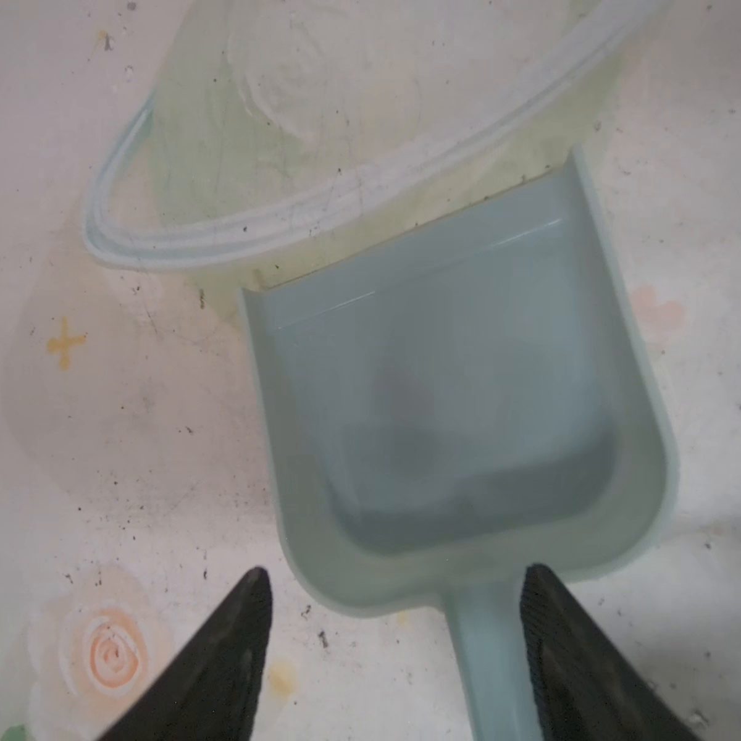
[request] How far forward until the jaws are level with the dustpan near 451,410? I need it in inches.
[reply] 2.5in
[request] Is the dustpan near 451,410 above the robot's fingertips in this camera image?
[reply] yes
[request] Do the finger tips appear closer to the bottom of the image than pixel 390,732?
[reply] no
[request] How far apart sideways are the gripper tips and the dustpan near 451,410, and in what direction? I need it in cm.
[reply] 2.0cm right
